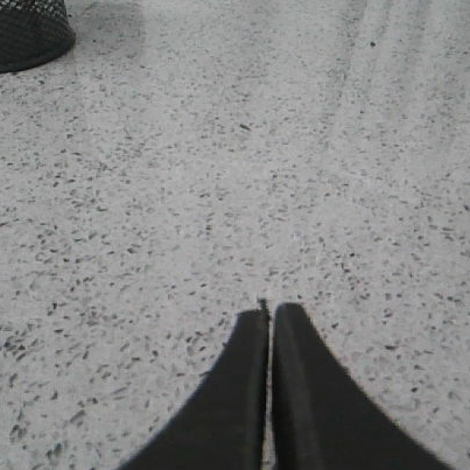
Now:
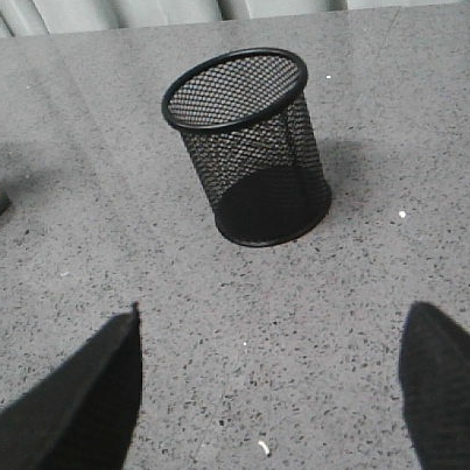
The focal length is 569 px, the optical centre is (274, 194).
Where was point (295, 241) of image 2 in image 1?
[15, 74]
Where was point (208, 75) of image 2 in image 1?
out of view
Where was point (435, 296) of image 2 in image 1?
[176, 125]
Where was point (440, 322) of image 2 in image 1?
on the gripper
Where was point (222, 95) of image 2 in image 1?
out of view
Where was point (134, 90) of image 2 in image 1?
out of view
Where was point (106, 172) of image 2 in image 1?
out of view
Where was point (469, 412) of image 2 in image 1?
on the gripper
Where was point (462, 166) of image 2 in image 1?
[230, 32]
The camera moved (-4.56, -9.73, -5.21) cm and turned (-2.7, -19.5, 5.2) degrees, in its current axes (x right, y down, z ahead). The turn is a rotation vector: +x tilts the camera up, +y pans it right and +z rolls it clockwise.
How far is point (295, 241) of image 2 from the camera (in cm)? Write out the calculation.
In image 1: (15, 74)
Lens distortion: small
Corrected for the turn = (15, 74) rotated by (2.7, 19.5, -5.2) degrees = (213, 71)
Shift in y = 71 - 241 = -170 px
Pixels from centre = 71 - 194 = -123 px
Depth = (focal length · move down - pixels from centre · move ahead) / shift = (569 · (-9.73) - (-123) · (-5.21)) / (-170) = (-5536.37 - 640.83) / (-170) = -6177.2 / (-170) = 36.3 cm
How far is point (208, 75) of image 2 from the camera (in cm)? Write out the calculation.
In image 1: out of view, so can't triangulate
Depth by eye ≈ 37.2 cm
